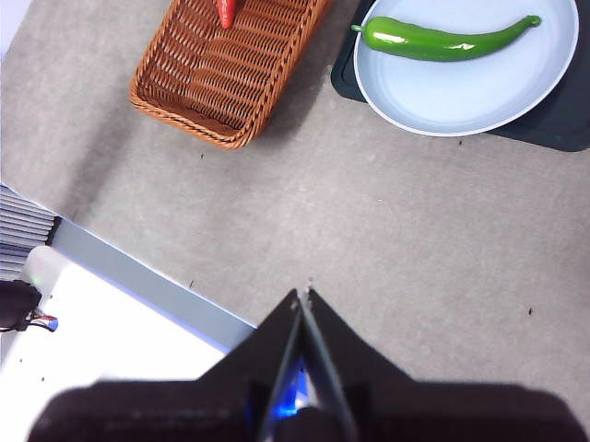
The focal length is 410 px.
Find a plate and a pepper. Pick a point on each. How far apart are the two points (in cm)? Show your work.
Plate: pixel (452, 98), depth ~ 41.3 cm
Pepper: pixel (385, 34), depth ~ 40.9 cm
Offset across the image ~ 9.1 cm
Depth offset = 41.3 - 40.9 = 0.4 cm
Straight-line distance = sqrt(offset across the image**2 + depth offset**2) = sqrt(9.1**2 + 0.4**2) = 9.1 cm
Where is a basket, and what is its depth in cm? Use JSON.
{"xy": [209, 80], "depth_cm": 53.1}
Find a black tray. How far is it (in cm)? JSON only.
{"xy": [558, 124], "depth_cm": 37.6}
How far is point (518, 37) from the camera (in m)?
0.399
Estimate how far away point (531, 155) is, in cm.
38.2
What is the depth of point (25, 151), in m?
0.657
